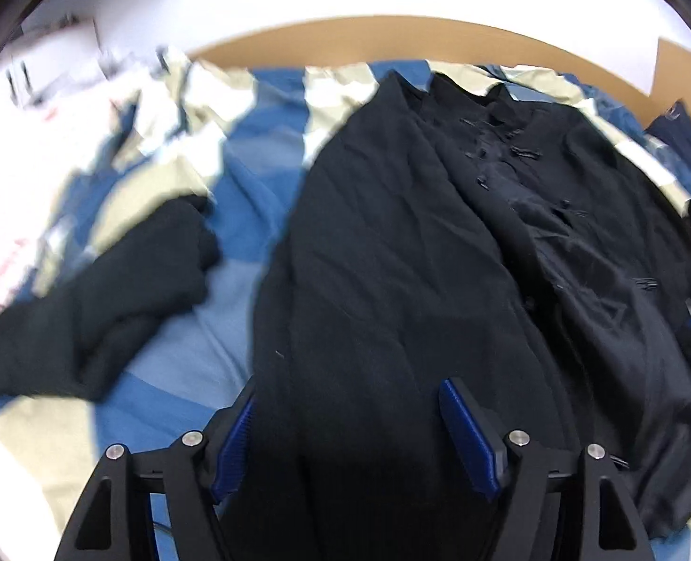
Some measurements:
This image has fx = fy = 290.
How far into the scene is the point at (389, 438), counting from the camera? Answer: Approx. 108 millimeters.
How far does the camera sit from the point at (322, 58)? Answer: Approx. 682 millimeters.
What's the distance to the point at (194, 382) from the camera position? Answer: Approx. 154 millimeters.
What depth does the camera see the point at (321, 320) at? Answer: Approx. 154 millimeters.
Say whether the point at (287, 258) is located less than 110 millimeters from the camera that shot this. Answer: No.
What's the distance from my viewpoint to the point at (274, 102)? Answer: Approx. 505 millimeters.
